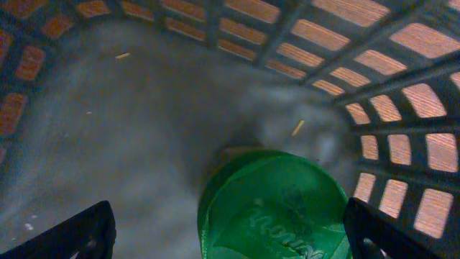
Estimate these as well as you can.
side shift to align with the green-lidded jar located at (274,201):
2 cm right
